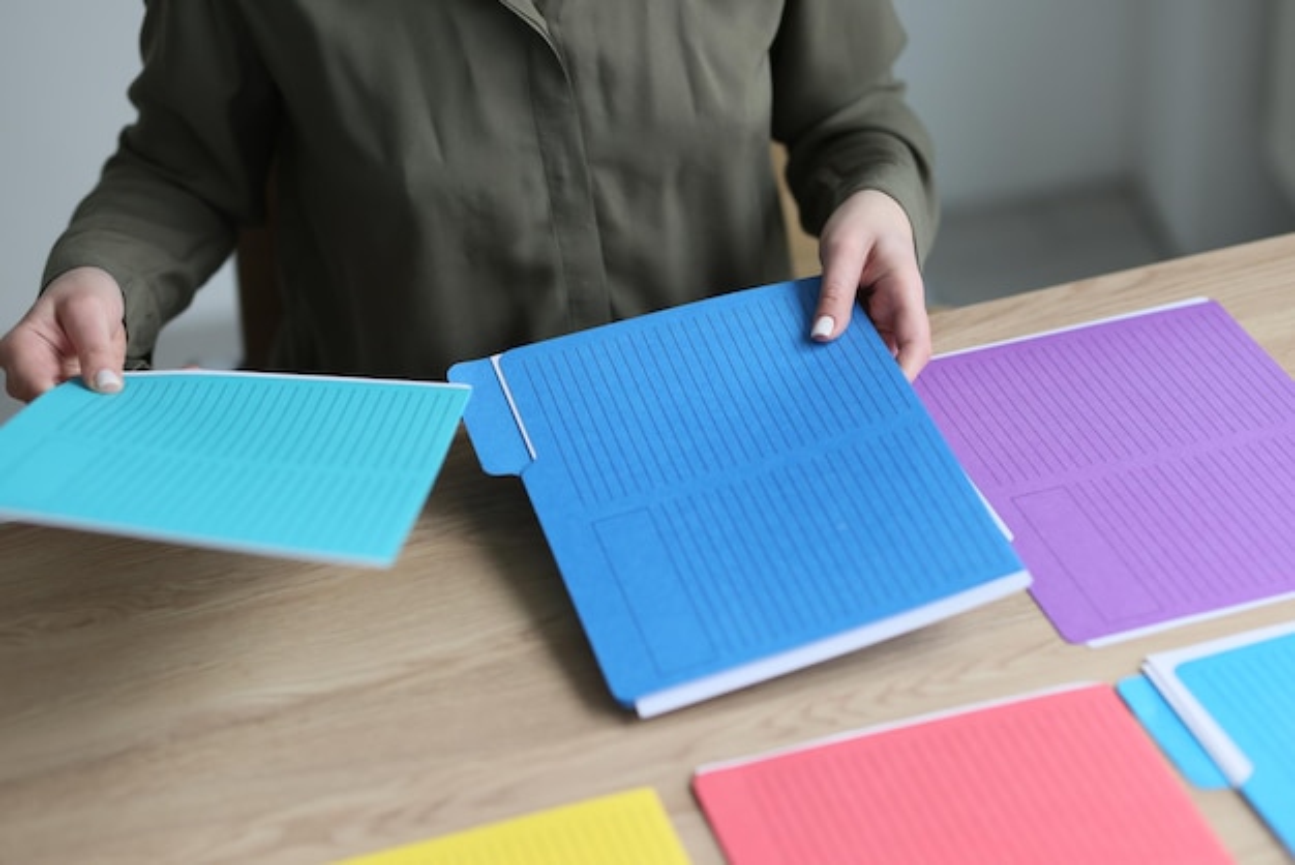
(1) Can I get the width of the blue folder at (735, 491), in m?
Solution: ~0.24 m.
